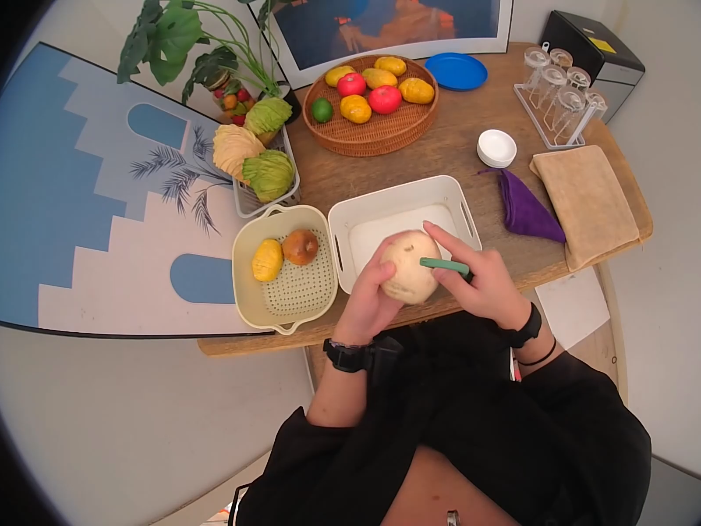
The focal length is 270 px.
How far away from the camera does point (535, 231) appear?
1.506 feet

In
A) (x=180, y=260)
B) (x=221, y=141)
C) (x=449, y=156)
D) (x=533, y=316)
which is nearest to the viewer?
(x=533, y=316)

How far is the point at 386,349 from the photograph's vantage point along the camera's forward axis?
1.094ft

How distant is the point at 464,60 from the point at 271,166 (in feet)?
2.123

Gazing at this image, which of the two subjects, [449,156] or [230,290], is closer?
[230,290]

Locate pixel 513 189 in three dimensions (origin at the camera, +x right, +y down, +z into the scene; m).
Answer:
(0.333, -0.152, 0.470)

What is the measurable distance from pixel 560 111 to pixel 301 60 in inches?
28.32

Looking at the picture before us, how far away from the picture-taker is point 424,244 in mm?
285

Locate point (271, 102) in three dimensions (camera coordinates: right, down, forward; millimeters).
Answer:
(-189, -353, 510)

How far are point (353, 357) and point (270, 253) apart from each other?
302mm

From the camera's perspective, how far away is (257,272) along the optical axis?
0.552 metres

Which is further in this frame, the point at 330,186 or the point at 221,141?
the point at 330,186

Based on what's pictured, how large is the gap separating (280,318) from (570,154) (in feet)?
2.576

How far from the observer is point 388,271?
0.280 meters

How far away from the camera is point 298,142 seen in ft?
2.196

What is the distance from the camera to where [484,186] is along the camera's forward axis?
1.708 feet

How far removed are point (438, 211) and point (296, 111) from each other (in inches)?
19.09

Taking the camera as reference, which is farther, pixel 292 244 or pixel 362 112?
pixel 362 112

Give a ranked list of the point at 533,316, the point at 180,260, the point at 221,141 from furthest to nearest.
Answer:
the point at 221,141 > the point at 180,260 > the point at 533,316

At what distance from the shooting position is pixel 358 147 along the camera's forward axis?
569 mm

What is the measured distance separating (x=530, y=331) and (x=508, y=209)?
0.294m

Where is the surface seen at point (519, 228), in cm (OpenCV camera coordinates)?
(33.8, -6.9, 46.3)

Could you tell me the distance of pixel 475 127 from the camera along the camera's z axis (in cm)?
55.4
